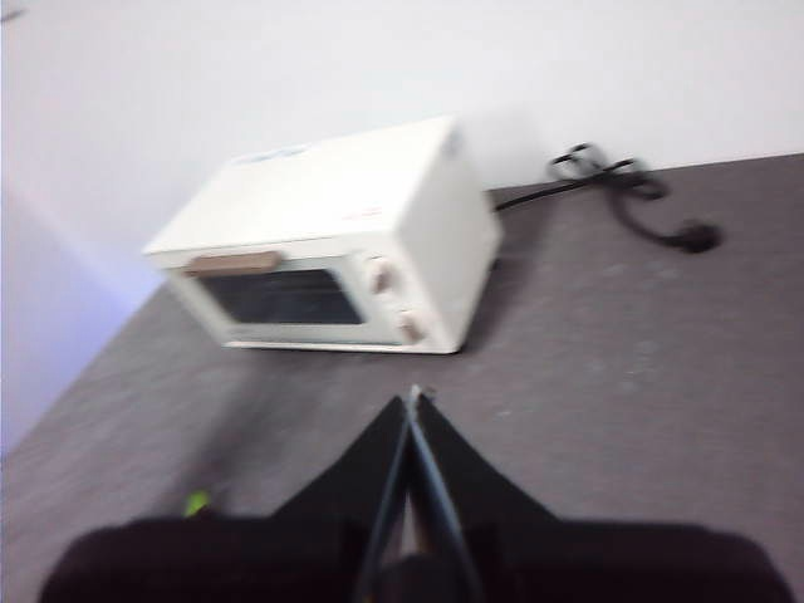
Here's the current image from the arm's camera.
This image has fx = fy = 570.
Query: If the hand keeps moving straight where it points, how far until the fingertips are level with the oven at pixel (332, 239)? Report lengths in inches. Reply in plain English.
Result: The approach depth from the fingertips to the oven at pixel (332, 239) is about 16.1 inches.
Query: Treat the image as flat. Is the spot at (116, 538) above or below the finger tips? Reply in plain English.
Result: The spot at (116, 538) appears below the finger tips in the image.
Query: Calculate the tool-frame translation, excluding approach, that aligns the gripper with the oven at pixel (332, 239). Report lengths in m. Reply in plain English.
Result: The in-plane displacement from the gripper axis to the oven at pixel (332, 239) amounts to 0.075 metres left and 0.069 metres down.
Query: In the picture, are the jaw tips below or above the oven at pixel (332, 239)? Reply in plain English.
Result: In the picture, the jaw tips are below the oven at pixel (332, 239).
